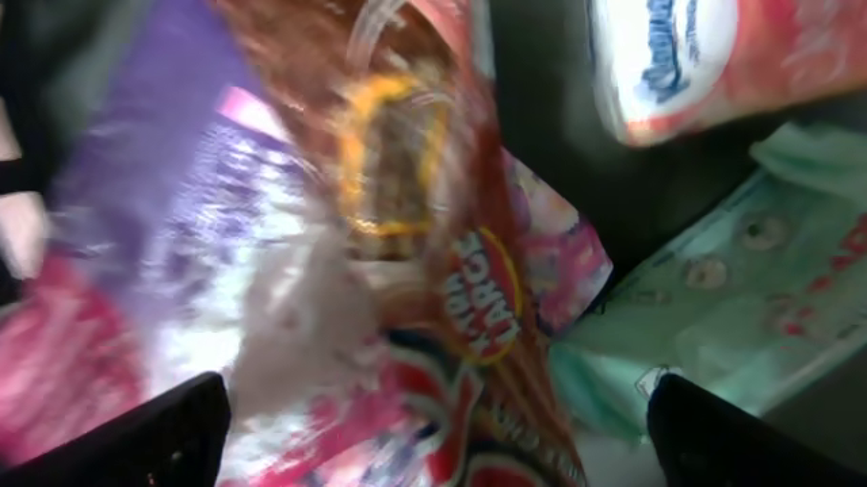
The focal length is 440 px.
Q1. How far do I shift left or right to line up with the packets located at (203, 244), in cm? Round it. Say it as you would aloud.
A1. Left: five centimetres.

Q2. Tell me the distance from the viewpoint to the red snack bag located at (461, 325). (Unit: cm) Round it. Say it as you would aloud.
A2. Nine centimetres.

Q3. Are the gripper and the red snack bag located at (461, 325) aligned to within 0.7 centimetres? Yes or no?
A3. No.

